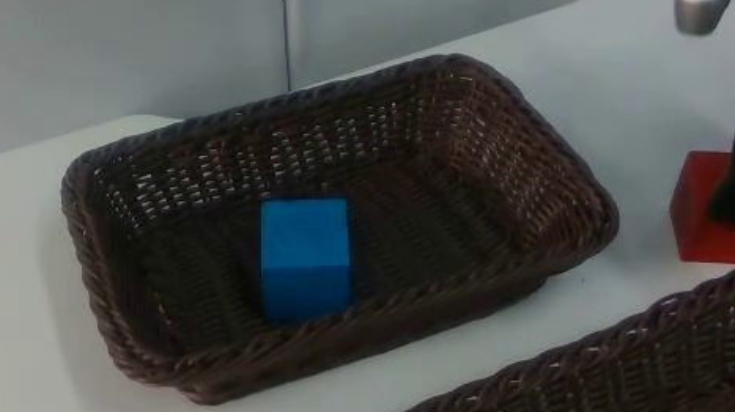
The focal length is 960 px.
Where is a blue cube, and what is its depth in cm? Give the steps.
Position in the image: (306, 258)
Opposite edges: (260, 260), (351, 260)
Apparent size = 351 - 260 = 91 px
Physical size: about 5.0 cm
Distance from the camera = focal length * physical size / apparent size = 960 * 5.0 / 91 = 52.7 cm
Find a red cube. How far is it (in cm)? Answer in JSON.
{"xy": [707, 238], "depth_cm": 58.6}
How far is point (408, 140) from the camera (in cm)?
65.9
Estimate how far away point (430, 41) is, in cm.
81.3
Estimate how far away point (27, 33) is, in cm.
65.6
